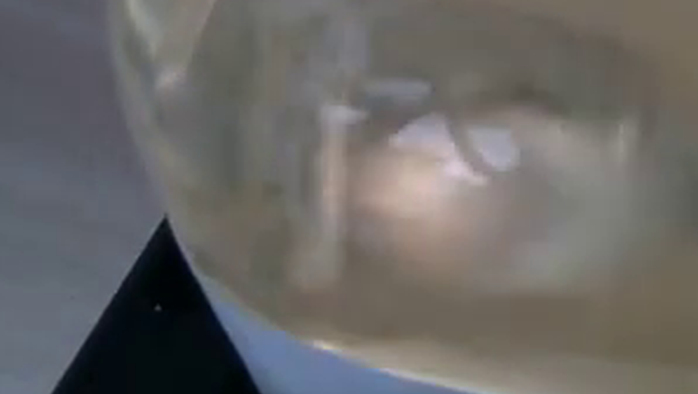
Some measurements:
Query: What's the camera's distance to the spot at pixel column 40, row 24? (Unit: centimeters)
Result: around 47.8 cm
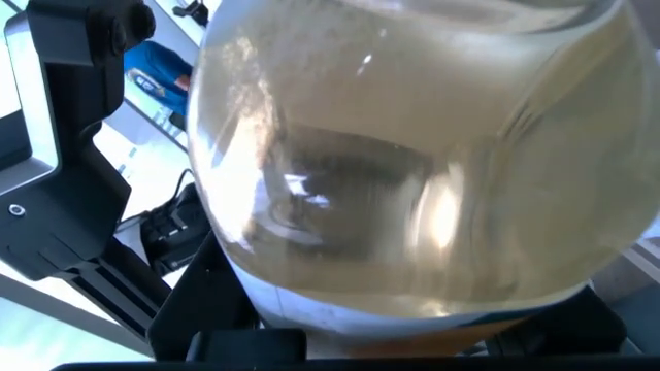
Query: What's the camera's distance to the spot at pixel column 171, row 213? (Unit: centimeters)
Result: around 65.8 cm
